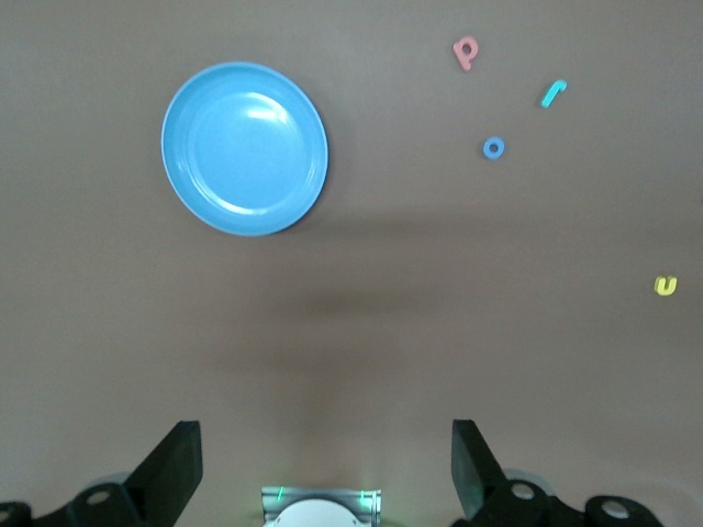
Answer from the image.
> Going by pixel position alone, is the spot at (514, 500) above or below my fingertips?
Below
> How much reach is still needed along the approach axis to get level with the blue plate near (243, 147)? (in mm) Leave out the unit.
369
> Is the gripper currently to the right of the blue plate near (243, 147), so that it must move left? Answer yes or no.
Yes
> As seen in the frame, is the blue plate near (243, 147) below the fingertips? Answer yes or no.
No
